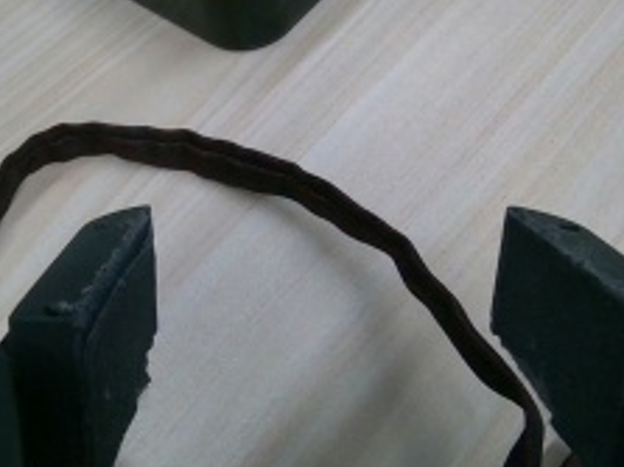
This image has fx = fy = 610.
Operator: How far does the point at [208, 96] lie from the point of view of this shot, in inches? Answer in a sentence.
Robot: Measured from the camera, the point at [208, 96] is 7.6 inches away.
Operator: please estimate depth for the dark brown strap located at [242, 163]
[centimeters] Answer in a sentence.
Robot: Looking through the camera, the dark brown strap located at [242, 163] is about 17.6 centimeters away.
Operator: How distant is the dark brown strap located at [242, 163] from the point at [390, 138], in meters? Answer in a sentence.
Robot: The point at [390, 138] and the dark brown strap located at [242, 163] sit about 0.045 meters from each other.
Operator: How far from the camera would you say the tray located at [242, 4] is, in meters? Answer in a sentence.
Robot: The z-distance from the camera to the tray located at [242, 4] is 0.182 meters.
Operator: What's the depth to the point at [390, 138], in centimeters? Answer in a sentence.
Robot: In this image, the depth of the point at [390, 138] is roughly 18.3 centimeters.
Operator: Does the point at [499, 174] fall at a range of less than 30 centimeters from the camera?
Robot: yes
